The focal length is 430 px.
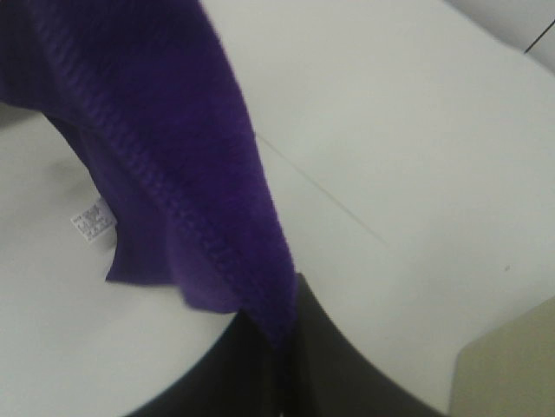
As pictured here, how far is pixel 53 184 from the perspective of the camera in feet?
1.289

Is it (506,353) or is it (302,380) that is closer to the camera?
(302,380)

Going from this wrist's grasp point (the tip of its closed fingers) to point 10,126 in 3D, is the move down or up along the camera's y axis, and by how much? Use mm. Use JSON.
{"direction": "up", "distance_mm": 94}

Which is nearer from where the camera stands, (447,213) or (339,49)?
(447,213)

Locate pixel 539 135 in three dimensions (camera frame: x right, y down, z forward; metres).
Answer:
(0.406, -0.090, 0.678)

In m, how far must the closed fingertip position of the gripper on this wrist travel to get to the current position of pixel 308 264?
0.312

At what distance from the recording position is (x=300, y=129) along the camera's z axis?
525 millimetres

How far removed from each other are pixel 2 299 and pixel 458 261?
0.439 metres

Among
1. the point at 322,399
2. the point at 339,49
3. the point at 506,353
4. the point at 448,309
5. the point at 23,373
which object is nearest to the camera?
the point at 322,399

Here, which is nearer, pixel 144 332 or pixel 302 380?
pixel 302 380

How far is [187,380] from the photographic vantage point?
0.070m

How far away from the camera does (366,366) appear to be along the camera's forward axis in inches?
2.98

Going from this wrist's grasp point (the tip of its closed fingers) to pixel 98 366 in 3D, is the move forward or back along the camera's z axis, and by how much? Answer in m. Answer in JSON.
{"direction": "forward", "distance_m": 0.203}

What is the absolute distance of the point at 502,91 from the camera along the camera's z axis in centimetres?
71.6

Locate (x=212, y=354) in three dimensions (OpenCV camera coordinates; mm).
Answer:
(-12, 29, 79)

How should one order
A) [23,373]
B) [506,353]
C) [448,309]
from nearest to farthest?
[23,373], [506,353], [448,309]

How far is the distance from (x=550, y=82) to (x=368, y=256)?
0.575 meters

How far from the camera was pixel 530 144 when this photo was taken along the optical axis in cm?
65.5

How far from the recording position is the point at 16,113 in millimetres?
419

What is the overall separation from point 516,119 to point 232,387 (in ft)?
2.415

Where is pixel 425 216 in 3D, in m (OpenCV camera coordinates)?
(0.173, 0.027, 0.509)

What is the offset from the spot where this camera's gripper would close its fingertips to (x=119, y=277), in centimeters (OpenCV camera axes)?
(-13.1, 3.8, 24.1)

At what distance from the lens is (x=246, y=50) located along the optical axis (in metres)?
0.577

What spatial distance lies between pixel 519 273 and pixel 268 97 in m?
0.360

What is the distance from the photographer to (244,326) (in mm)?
89

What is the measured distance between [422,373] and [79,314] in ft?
0.994

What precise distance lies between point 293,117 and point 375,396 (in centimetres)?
48.5
